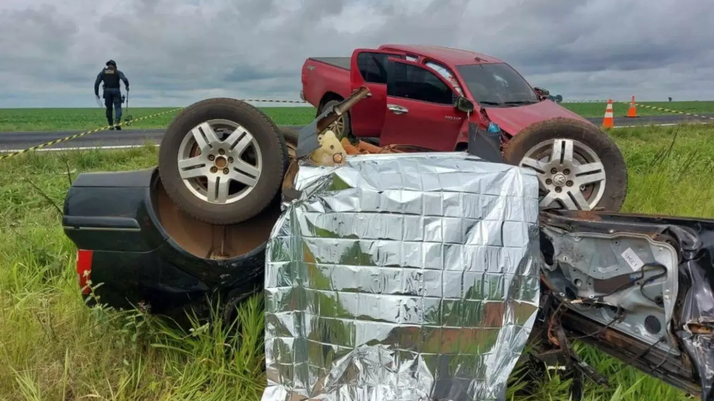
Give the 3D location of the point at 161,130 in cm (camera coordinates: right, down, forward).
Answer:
(-658, -237, 1716)

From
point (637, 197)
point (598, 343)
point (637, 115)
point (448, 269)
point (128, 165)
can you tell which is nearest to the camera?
point (448, 269)

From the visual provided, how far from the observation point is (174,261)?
2.54 metres

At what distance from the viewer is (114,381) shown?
2.75m

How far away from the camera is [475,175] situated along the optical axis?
84.7 inches

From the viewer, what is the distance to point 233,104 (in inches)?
100

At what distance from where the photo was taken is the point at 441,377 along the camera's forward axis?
201cm

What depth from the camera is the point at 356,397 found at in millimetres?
2023

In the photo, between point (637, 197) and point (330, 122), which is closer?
point (330, 122)

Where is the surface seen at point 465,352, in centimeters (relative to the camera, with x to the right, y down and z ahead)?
(43, 60, 201)

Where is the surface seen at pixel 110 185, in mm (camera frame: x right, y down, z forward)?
(-1275, -76, 2639)

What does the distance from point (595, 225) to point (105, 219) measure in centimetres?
233

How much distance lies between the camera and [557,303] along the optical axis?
233cm

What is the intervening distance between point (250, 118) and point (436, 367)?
1.45 m

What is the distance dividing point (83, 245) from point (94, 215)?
0.16m

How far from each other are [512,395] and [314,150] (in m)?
1.51

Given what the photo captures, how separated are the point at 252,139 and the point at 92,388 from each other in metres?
1.55

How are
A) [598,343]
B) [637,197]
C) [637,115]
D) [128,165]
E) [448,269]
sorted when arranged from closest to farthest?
1. [448,269]
2. [598,343]
3. [637,197]
4. [128,165]
5. [637,115]

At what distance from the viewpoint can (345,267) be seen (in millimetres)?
2021

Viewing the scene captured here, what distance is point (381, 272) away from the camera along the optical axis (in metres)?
2.01

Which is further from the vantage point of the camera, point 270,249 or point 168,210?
point 168,210

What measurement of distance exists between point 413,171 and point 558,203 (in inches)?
36.1
